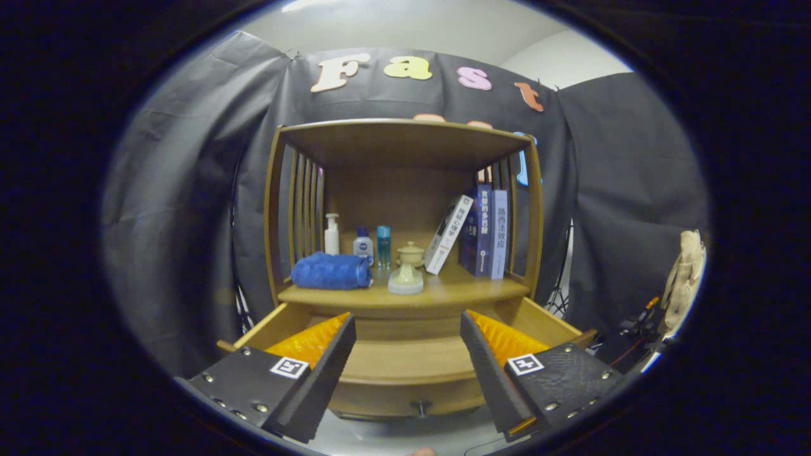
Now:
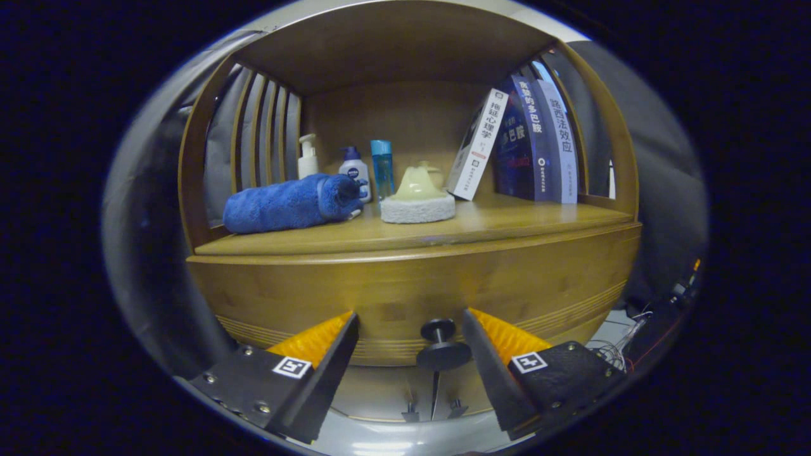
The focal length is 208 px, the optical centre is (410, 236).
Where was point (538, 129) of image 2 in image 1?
[485, 231]
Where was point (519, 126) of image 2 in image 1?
[474, 227]
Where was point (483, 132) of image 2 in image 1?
[449, 231]
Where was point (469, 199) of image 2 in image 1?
[435, 274]
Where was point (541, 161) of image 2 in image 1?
[482, 252]
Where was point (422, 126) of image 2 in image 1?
[413, 210]
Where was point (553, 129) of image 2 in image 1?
[494, 231]
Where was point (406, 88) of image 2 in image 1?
[405, 176]
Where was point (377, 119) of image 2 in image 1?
[381, 202]
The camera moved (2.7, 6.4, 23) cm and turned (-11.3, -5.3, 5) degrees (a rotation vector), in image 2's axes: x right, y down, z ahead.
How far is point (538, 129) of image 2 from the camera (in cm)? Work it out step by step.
In image 1: (485, 231)
Lens distortion: too large to triangulate
Depth ≈ 23.7 cm
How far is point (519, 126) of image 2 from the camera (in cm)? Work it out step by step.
In image 1: (474, 227)
Lens distortion: too large to triangulate
Depth ≈ 26.6 cm
